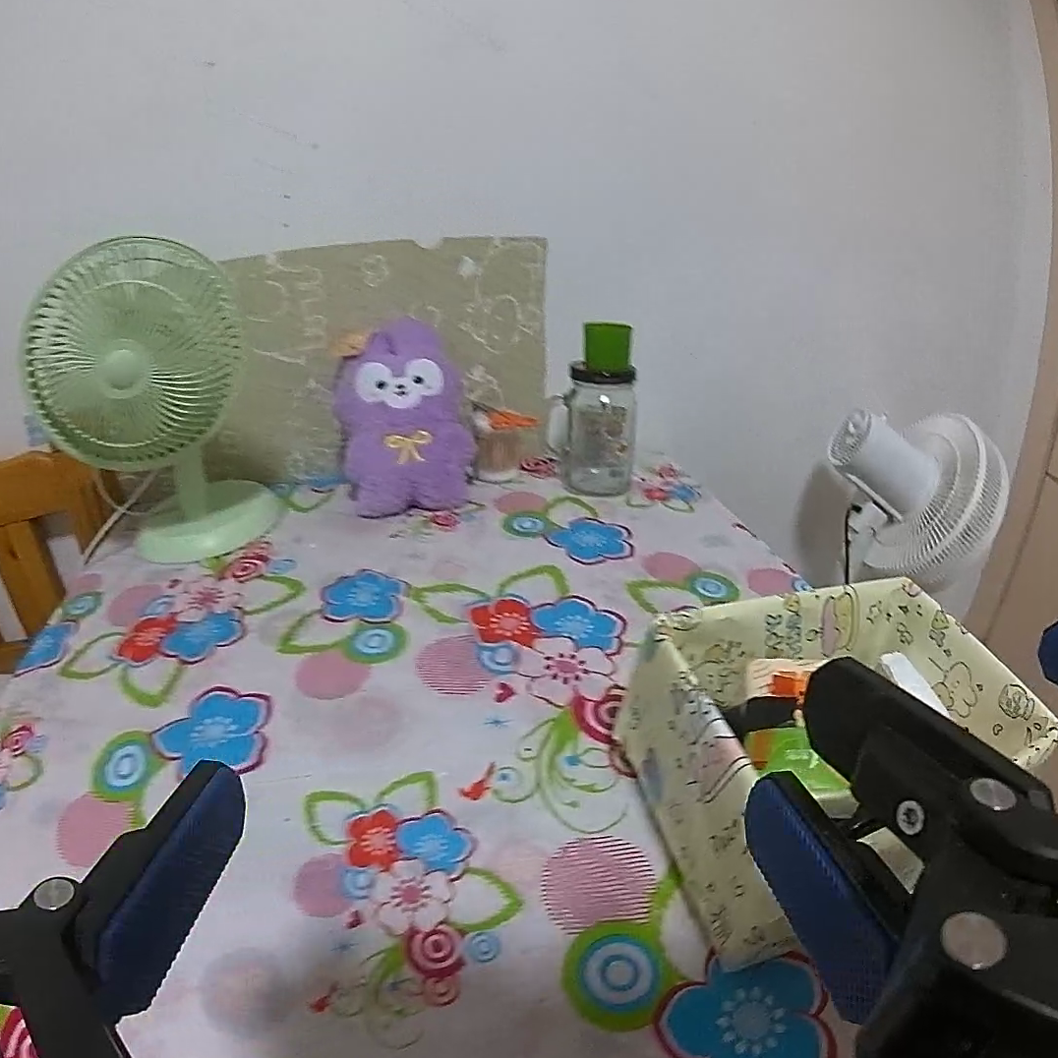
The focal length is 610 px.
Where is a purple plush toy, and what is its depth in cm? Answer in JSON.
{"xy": [399, 419], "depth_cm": 59.4}
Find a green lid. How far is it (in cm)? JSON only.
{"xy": [608, 346], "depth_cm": 57.5}
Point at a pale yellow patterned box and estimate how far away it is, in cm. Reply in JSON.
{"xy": [692, 793], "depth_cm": 24.3}
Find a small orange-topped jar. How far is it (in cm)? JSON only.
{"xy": [500, 443], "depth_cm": 66.3}
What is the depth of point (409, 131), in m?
0.527
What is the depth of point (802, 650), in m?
0.318
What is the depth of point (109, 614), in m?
0.474
